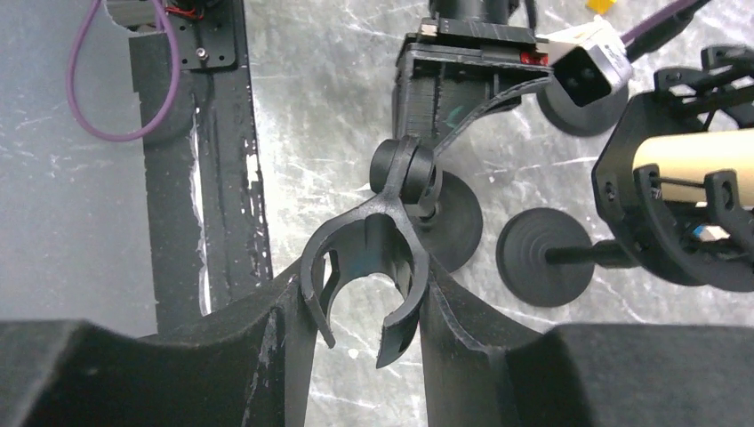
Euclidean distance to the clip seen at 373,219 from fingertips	3.6 cm
